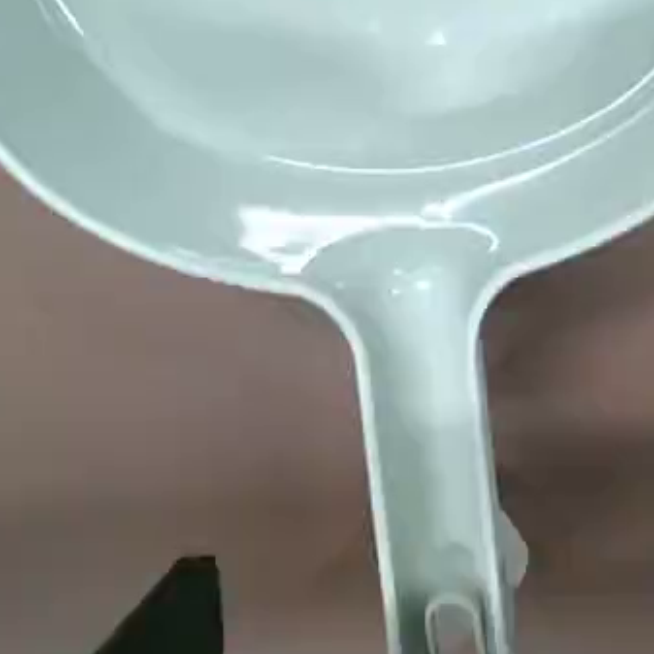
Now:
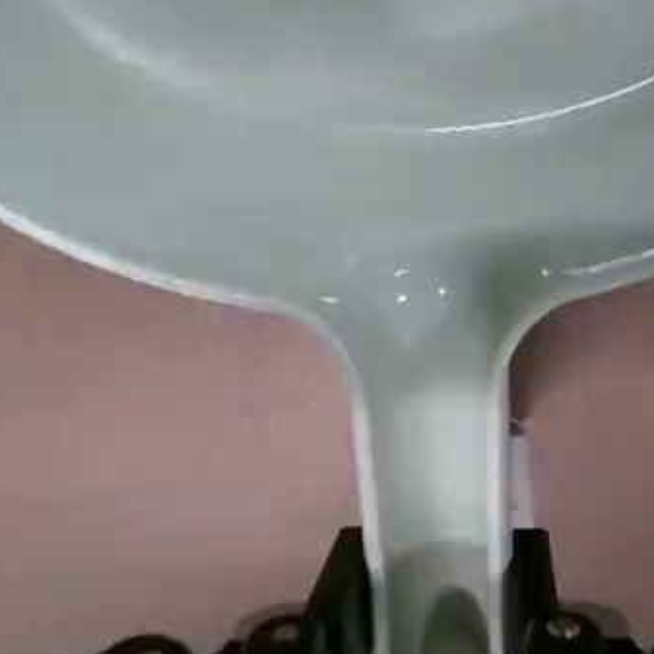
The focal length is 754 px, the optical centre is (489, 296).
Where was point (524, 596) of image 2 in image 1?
on the gripper
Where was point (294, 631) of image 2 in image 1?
on the gripper
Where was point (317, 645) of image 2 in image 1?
on the gripper
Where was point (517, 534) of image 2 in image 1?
on the gripper
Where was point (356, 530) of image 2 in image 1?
on the gripper
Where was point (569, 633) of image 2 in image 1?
on the gripper
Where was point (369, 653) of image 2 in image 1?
on the gripper
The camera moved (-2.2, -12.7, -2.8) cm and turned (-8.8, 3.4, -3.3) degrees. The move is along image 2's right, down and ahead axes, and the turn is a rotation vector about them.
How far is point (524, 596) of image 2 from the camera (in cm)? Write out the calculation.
In image 1: it moves with the camera, so can't triangulate
Depth by eye ≈ 12.2 cm
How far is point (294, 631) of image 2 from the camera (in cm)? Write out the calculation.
In image 1: it moves with the camera, so can't triangulate
Depth by eye ≈ 11.0 cm
